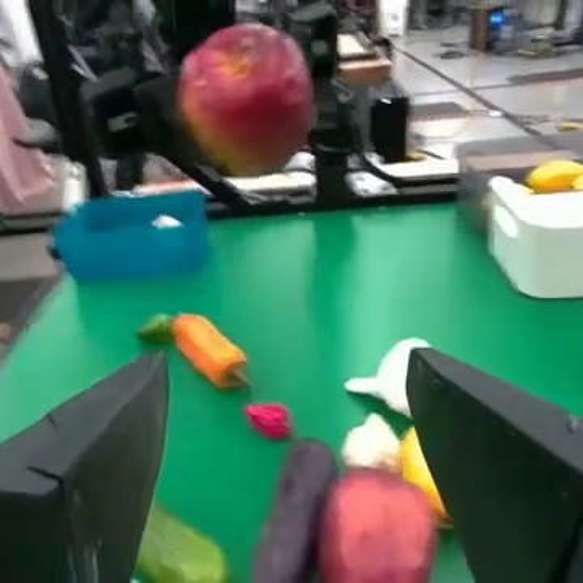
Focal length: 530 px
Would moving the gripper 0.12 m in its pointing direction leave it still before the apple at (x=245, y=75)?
yes
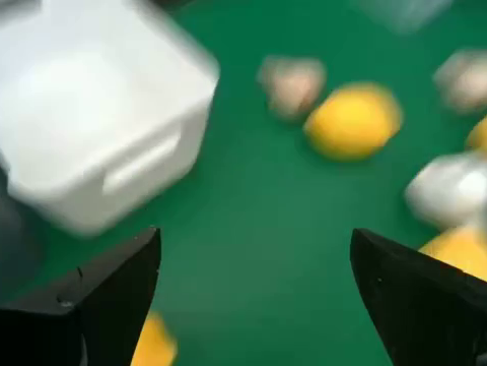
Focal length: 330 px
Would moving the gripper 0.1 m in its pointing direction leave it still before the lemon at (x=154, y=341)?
no
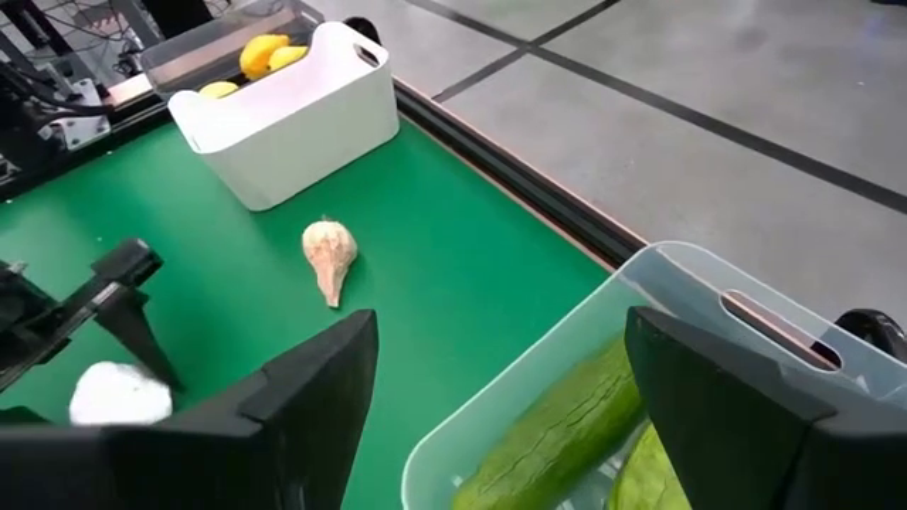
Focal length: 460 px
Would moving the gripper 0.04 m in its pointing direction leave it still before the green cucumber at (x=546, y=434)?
yes
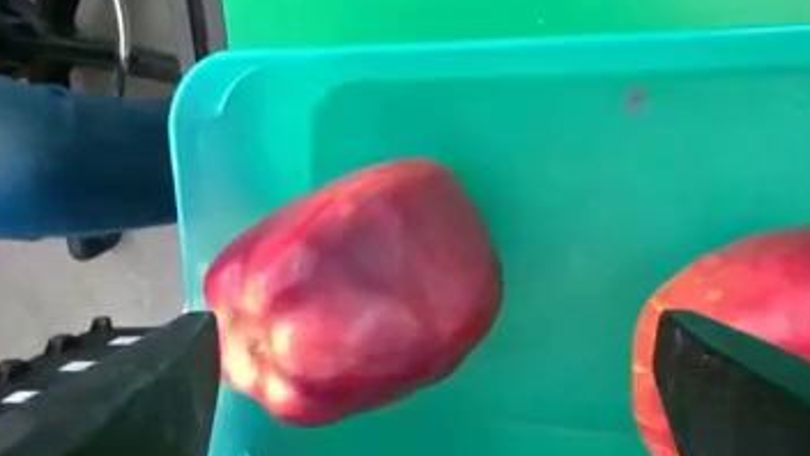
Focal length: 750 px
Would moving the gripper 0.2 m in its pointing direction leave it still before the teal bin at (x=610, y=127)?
no
